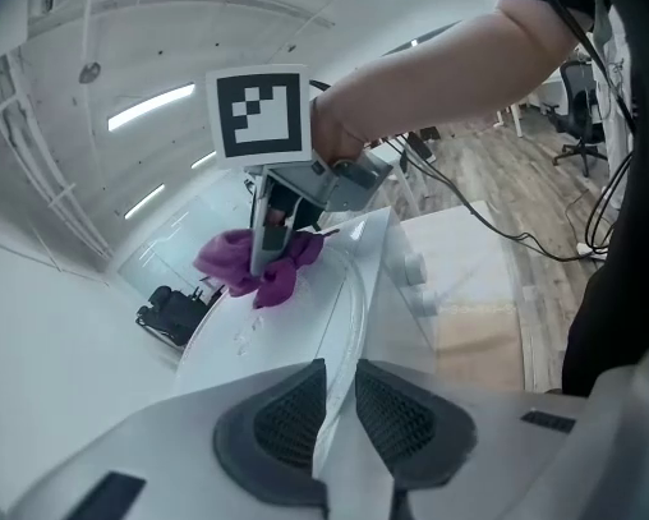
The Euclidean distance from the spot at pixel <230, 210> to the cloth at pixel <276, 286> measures 6.55 m.
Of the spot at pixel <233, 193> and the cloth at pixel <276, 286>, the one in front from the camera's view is the cloth at pixel <276, 286>.
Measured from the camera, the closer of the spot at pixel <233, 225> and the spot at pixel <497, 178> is the spot at pixel <497, 178>.
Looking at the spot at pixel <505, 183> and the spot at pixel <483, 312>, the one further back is the spot at pixel <505, 183>.
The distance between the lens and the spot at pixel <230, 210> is 5.81 m.
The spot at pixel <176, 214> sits 4.73 m from the camera.
